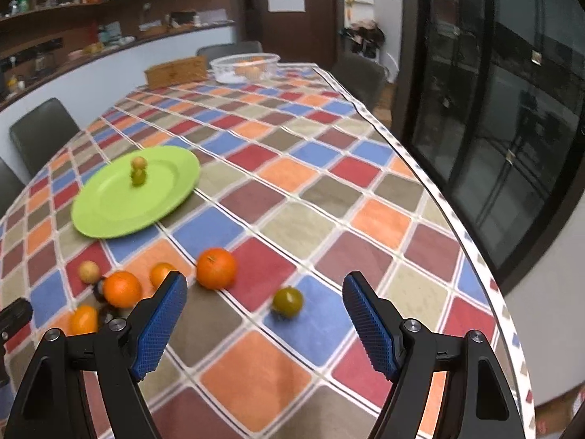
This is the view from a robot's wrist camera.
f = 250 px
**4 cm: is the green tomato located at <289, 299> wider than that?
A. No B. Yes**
A

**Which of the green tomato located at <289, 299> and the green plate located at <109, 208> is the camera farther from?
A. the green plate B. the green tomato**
A

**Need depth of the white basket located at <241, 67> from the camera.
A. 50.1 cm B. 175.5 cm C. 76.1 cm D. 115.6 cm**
C

